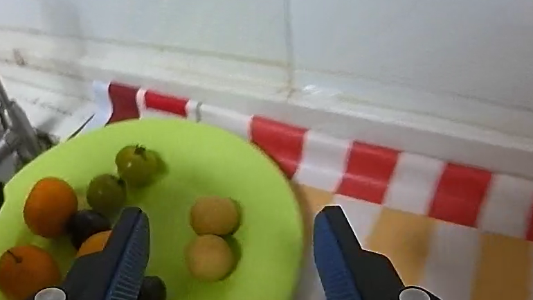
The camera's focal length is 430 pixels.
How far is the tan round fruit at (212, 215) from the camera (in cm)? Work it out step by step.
Physical size ≈ 3.0 cm
Opposite edges: (189, 215), (239, 215)
Apparent size = 239 − 189 = 50 px
Depth = focal length × physical size ÷ apparent size = 430 × 3.0 ÷ 50 = 25.8 cm
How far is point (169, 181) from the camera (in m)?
0.296
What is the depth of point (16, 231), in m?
0.262
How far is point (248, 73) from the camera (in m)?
0.312
